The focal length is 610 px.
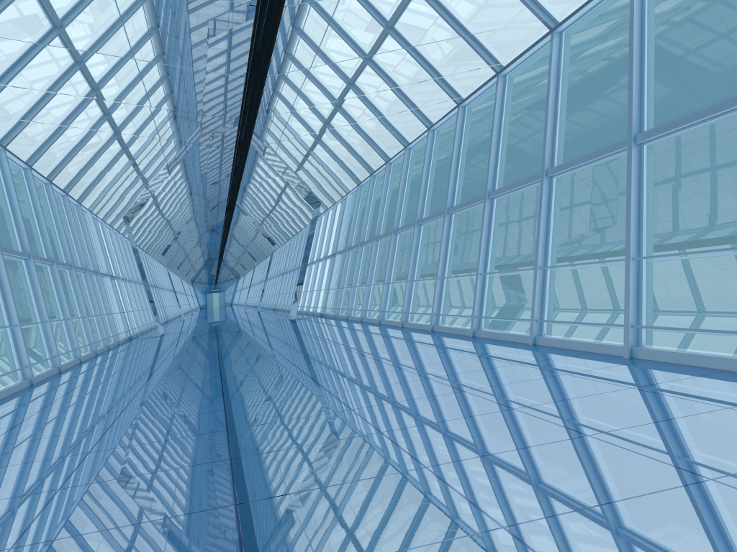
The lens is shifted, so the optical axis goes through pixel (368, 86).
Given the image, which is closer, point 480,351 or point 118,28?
point 118,28

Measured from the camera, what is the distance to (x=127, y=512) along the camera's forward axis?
3.12m

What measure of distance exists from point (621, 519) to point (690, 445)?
108 cm

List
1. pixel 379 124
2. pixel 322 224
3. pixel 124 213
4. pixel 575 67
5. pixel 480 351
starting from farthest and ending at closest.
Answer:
1. pixel 575 67
2. pixel 322 224
3. pixel 124 213
4. pixel 379 124
5. pixel 480 351

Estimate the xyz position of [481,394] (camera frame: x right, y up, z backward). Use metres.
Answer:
(0.95, -2.58, -5.09)

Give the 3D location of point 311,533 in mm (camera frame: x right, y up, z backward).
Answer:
(-242, -1898, -2581)

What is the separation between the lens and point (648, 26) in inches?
1944

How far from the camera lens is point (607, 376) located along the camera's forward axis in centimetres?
529

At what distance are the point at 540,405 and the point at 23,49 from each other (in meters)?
6.68

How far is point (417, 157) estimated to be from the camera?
35084 millimetres

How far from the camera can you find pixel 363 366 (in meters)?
7.63

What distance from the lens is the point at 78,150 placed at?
1235 centimetres

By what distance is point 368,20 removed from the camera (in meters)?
6.79

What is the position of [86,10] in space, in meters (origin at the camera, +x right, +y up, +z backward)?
(-2.83, 0.76, -6.11)

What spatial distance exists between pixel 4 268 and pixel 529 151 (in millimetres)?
32924

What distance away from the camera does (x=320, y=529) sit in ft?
8.59

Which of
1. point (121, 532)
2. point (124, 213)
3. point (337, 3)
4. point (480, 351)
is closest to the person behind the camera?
point (121, 532)

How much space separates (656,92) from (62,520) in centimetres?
4990

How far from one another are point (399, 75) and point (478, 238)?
24542mm

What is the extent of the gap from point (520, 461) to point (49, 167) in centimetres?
1384

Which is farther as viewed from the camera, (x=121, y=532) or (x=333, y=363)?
(x=333, y=363)

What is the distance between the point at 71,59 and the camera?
746 centimetres

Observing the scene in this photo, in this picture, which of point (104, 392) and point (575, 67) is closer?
point (104, 392)
